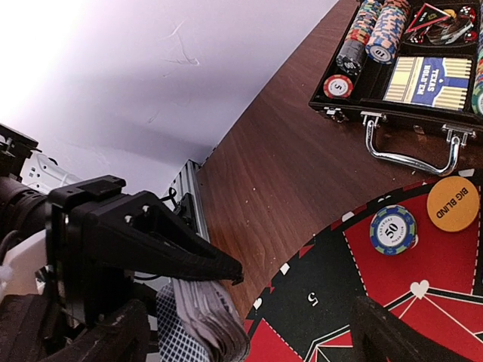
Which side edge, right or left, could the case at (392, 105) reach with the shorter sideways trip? Right.
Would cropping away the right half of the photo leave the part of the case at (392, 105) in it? No.
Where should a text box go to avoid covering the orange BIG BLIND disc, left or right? Left.
